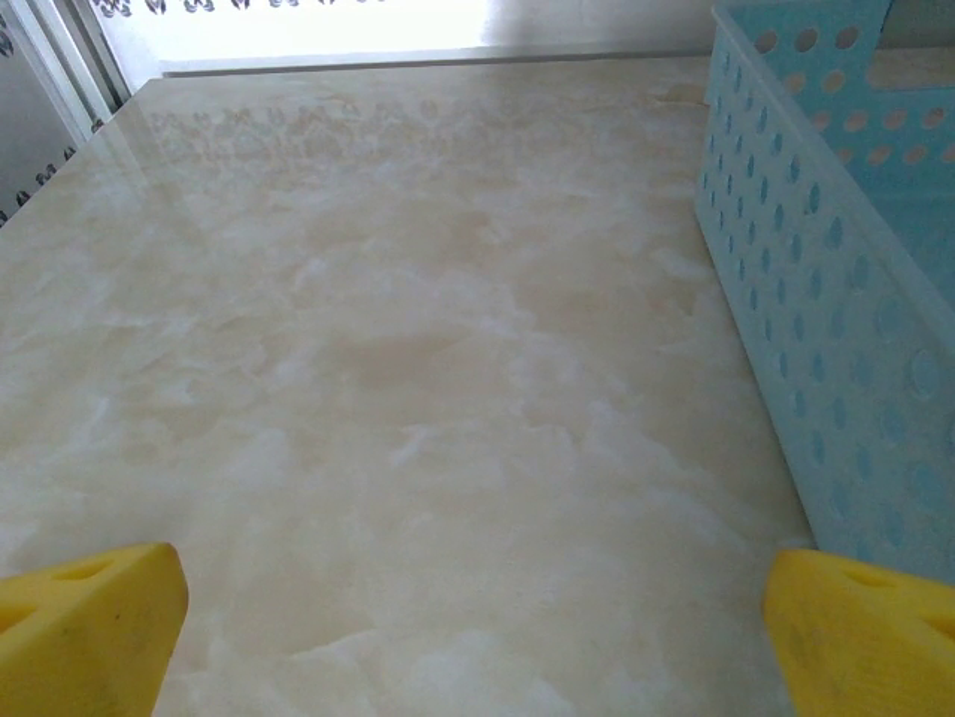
Operator: Is the target, the blue basket @ [836, 299], left or right of where the fingers are?
Robot: Right
Operator: Camera frame question: should the TCP go up or down to point at the blue basket @ [836, 299]?
Robot: Up
Operator: I need the approach-axis distance from the fingertips to the blue basket @ [836, 299]. Answer in cm. Spell it out.
Robot: Six centimetres
